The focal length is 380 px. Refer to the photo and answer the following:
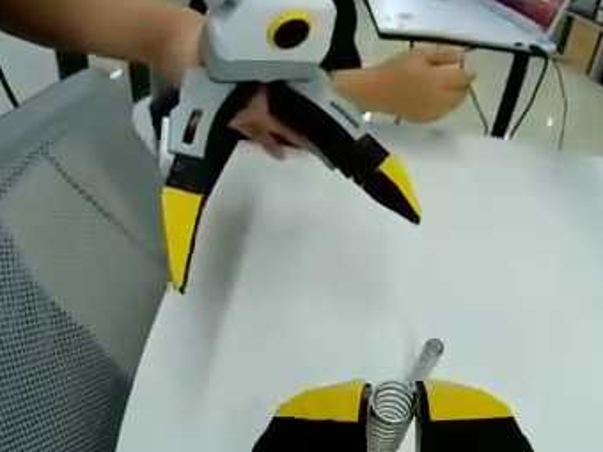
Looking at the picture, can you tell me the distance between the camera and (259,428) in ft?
0.695

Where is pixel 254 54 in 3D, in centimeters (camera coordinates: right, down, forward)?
(-3.1, -9.8, 20.1)

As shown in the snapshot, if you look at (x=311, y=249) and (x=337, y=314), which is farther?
(x=311, y=249)

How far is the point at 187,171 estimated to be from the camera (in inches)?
7.45

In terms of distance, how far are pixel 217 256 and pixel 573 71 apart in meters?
5.411

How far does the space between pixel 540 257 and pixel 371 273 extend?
0.173m

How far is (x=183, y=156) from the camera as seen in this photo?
191 mm

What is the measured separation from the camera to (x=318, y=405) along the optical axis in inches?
3.67

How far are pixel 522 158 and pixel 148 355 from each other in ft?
1.666

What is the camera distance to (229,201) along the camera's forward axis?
0.383 metres

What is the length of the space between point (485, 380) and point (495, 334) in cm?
4.4

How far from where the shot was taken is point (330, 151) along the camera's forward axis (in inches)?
10.02

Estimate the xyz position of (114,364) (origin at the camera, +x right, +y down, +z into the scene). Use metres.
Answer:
(-0.148, 0.103, 0.250)

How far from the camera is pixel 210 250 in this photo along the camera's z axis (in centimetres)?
33.1

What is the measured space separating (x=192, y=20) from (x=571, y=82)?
4.873m

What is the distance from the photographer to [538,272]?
300 mm

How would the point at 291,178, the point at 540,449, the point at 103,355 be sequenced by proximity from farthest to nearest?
the point at 291,178 → the point at 103,355 → the point at 540,449

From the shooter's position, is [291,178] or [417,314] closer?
[417,314]

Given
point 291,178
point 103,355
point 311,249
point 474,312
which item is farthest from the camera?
point 291,178

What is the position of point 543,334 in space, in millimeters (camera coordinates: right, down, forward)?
(191, 91, 249)

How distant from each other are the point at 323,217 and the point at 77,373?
10.22 inches

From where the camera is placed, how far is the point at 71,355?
0.219 metres

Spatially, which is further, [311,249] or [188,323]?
[311,249]
